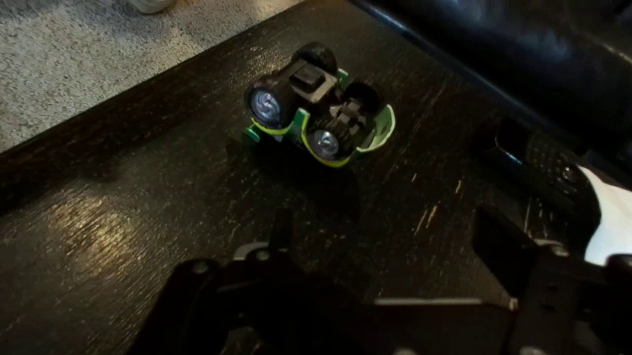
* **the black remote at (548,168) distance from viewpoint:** 29.7 cm
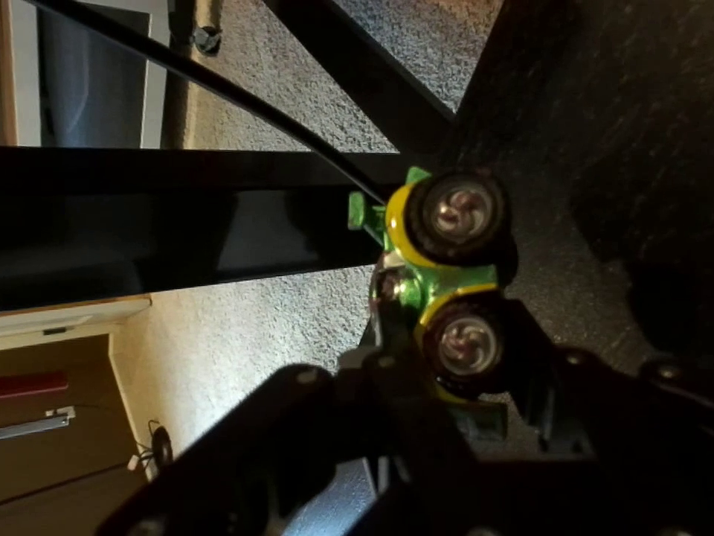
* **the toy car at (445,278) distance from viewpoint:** 14.8 cm
